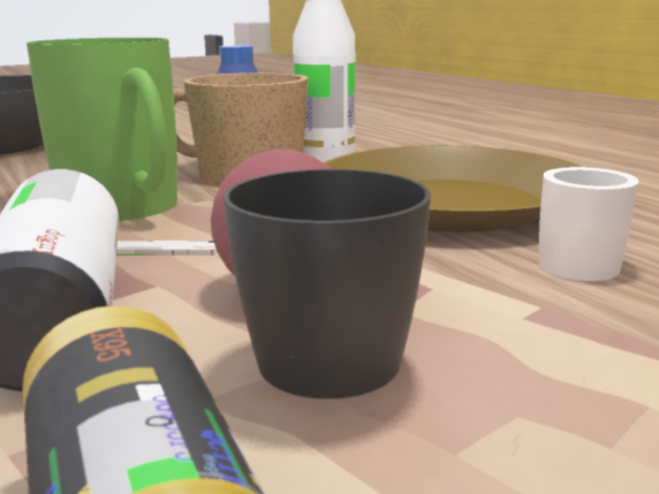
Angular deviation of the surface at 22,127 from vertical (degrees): 38°
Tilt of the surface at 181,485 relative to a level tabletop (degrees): 11°
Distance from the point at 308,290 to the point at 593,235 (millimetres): 174mm
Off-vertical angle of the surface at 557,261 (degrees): 5°
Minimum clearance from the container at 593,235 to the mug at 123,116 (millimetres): 211mm
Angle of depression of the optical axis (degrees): 19°
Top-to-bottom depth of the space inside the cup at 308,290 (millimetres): 64mm
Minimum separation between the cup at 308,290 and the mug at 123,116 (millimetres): 152mm
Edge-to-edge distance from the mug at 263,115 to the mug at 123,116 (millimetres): 26mm
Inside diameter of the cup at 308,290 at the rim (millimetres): 68mm
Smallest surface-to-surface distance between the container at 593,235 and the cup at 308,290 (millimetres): 105mm
